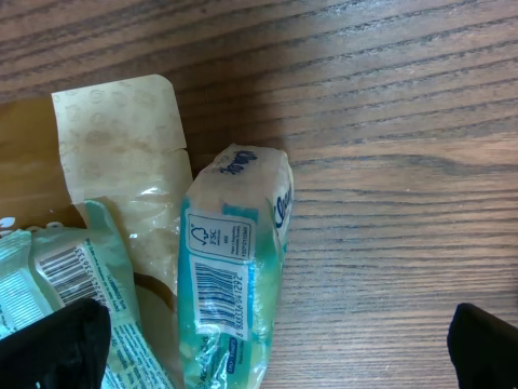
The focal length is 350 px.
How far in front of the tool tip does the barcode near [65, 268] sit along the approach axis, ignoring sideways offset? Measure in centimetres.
Approximately 2.6 centimetres.
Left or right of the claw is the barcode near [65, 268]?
The barcode near [65, 268]? left.
